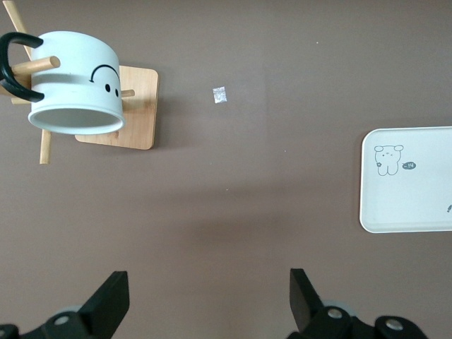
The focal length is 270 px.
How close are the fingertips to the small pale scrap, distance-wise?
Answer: 44.5 cm
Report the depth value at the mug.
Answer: 26.9 cm
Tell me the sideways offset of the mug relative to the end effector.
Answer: left by 14.2 cm
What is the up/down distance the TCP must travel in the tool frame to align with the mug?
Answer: up by 12.7 cm
